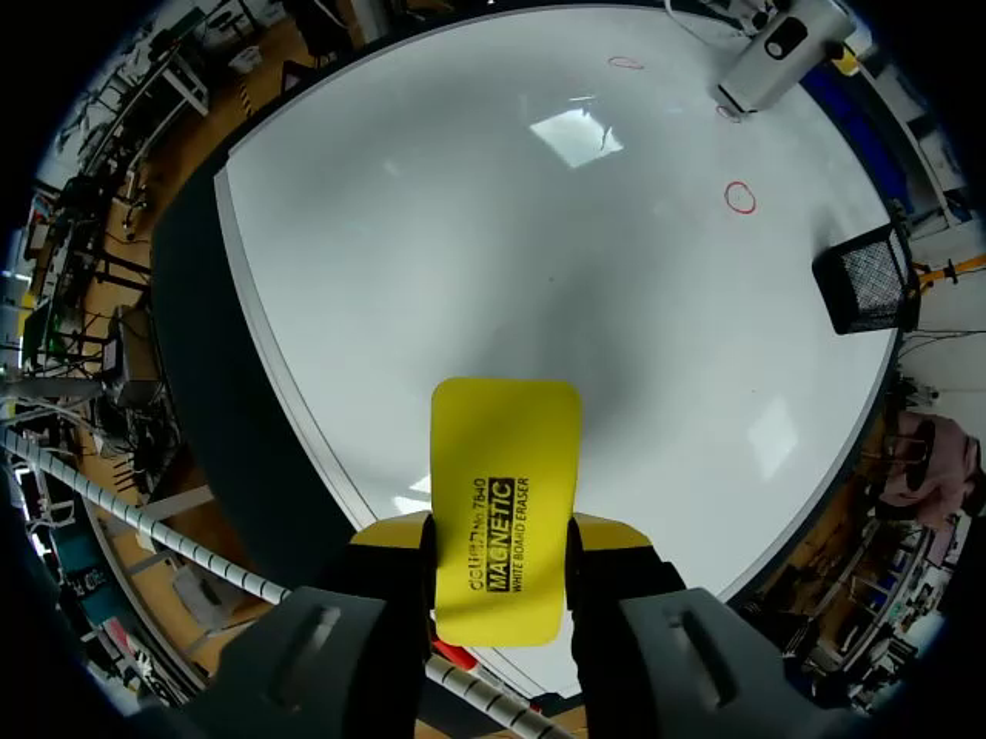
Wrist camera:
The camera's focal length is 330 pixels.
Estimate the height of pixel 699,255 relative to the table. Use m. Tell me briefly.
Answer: Its height is 0.000 m.
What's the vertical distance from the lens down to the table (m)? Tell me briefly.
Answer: It's 0.172 m up.
